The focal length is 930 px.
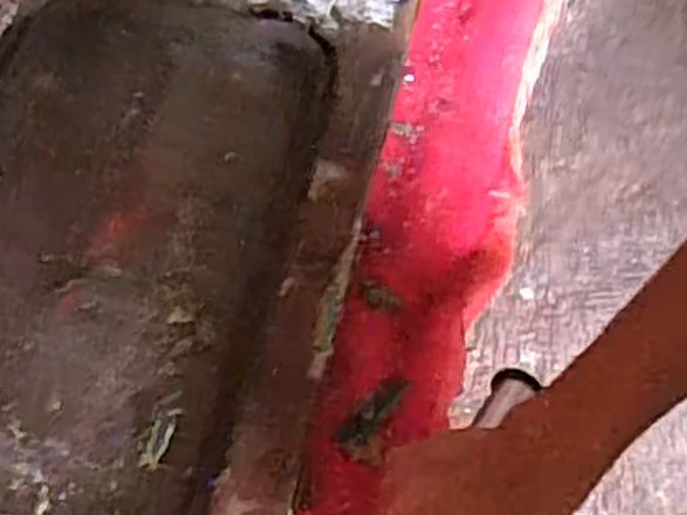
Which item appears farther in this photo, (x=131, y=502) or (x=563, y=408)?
(x=131, y=502)

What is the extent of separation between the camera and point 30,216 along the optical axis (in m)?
0.667

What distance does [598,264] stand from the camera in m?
1.530

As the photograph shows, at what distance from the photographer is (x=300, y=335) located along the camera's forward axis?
62.8 centimetres

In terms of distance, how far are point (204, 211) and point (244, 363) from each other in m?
0.126

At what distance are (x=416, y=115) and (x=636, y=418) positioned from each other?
0.394 meters

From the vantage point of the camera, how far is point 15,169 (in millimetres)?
681

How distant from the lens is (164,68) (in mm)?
730

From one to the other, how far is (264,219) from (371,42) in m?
0.190

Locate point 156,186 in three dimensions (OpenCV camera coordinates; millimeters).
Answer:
(-141, -54, 688)

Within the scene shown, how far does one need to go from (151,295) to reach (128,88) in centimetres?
18.3

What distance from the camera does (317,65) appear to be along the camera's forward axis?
741 millimetres

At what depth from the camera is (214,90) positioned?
2.365 ft

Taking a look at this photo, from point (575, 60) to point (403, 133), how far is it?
1.060 metres

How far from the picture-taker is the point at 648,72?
175.2cm

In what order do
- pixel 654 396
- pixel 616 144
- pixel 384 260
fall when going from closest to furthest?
1. pixel 654 396
2. pixel 384 260
3. pixel 616 144

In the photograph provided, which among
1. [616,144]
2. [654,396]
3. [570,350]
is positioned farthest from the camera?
[616,144]

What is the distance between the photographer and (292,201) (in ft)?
2.242

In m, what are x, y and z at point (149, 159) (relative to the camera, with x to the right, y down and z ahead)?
(-0.149, -0.076, 0.701)

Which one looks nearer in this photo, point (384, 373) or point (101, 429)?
point (101, 429)

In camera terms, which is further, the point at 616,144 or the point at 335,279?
the point at 616,144

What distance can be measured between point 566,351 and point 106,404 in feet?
3.263

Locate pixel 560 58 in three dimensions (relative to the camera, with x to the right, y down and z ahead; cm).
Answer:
(40.1, -37.3, 173.5)
